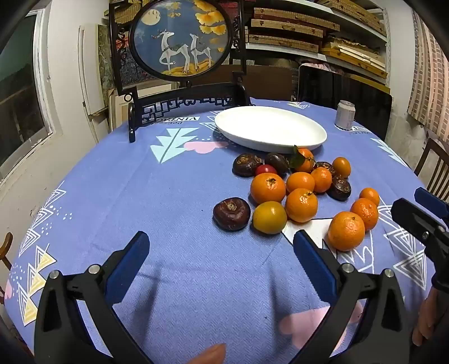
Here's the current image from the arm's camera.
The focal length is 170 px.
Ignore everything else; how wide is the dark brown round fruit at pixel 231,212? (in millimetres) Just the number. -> 41
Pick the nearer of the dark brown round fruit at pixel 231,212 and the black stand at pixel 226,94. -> dark brown round fruit
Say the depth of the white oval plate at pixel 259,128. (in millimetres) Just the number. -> 396
